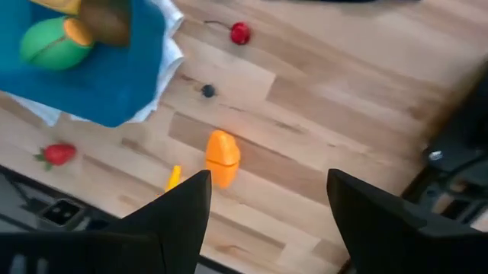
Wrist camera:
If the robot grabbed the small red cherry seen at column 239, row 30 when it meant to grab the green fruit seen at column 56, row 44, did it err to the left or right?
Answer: right
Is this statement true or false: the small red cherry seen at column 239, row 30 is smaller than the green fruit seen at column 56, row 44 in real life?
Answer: true
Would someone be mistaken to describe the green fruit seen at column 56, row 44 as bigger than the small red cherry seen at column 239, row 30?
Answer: no
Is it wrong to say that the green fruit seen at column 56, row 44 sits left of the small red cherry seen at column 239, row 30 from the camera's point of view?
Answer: no
